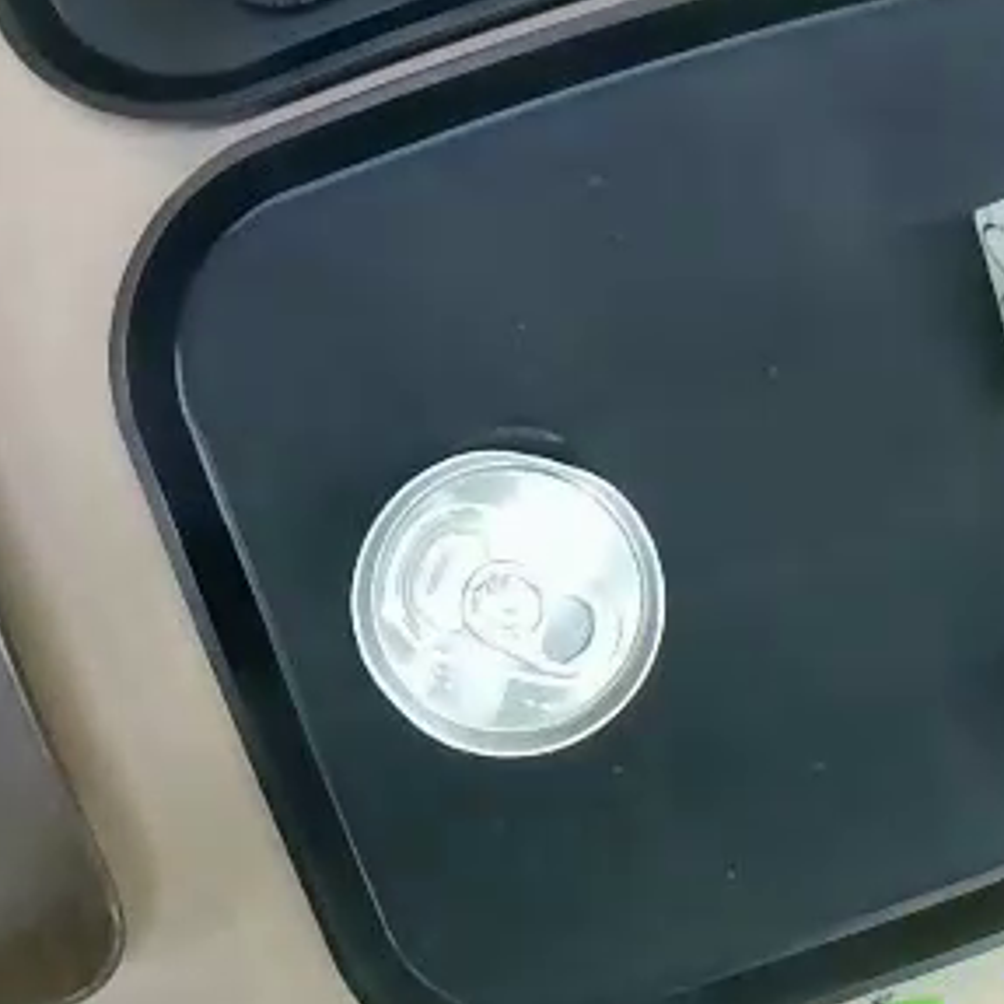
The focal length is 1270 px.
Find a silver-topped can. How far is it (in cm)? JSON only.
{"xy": [508, 596], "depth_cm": 20.5}
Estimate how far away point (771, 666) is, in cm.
32.5
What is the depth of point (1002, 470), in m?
0.312
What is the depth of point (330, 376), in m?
0.312
